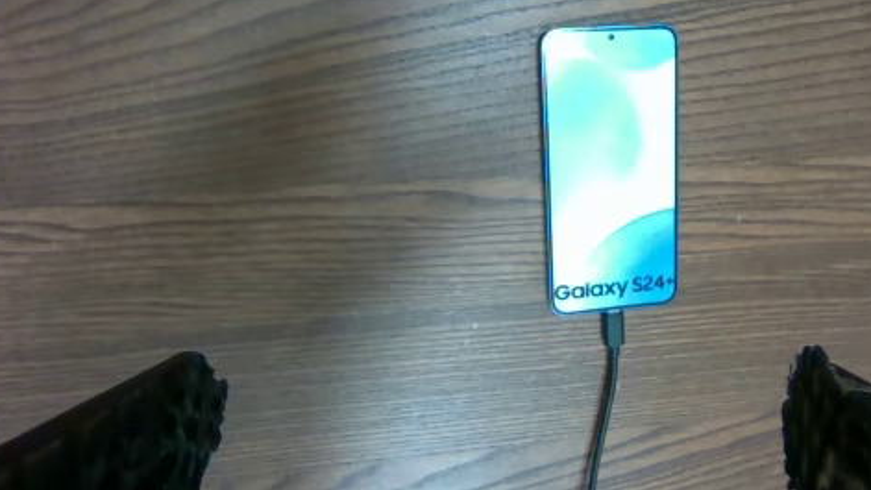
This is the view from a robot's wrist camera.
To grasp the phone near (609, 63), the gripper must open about 7.5 centimetres.
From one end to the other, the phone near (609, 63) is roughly 15.6 centimetres.
